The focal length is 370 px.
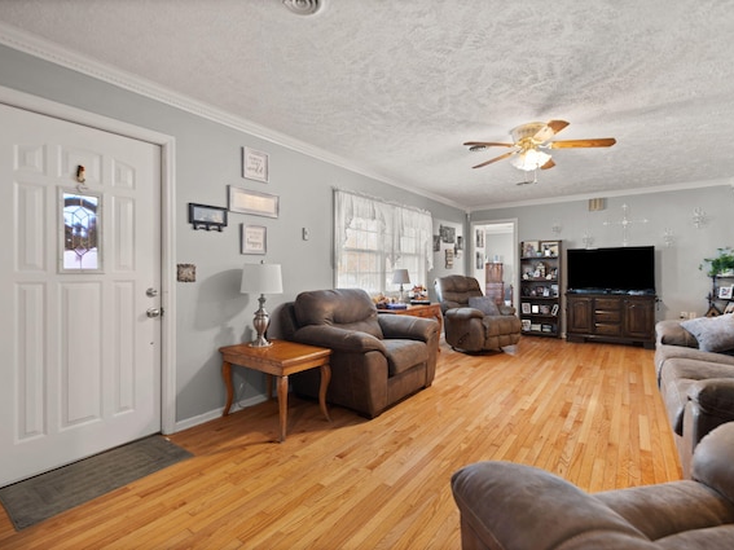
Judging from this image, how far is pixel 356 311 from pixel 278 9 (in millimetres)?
2563

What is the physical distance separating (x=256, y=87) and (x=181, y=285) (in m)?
1.55

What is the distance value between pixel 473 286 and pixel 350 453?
4.30m

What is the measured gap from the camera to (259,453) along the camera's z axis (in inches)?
95.4

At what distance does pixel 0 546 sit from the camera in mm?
1638

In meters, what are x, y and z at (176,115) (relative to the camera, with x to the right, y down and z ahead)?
(-1.42, -1.19, 2.80)

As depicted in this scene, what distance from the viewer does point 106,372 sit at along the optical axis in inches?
96.8

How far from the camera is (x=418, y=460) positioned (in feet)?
7.60

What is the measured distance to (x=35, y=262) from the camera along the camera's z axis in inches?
85.6

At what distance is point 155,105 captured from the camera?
8.78ft

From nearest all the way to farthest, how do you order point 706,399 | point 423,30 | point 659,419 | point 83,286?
point 706,399 → point 423,30 → point 83,286 → point 659,419

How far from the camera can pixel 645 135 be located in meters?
3.44

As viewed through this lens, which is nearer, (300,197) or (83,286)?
(83,286)

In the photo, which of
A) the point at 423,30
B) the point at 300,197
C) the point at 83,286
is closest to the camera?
the point at 423,30

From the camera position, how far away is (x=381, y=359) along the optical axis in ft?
9.73

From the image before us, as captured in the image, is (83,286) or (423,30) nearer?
(423,30)

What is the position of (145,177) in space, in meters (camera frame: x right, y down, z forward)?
(-1.55, -0.68, 2.63)

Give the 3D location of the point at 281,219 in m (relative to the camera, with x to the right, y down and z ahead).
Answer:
(-0.82, -0.54, 3.58)

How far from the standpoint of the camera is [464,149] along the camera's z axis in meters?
3.90

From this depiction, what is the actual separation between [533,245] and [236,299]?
5318 millimetres

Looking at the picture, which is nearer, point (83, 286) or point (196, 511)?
point (196, 511)

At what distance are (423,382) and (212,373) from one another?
191 centimetres

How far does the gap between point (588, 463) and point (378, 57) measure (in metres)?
2.79
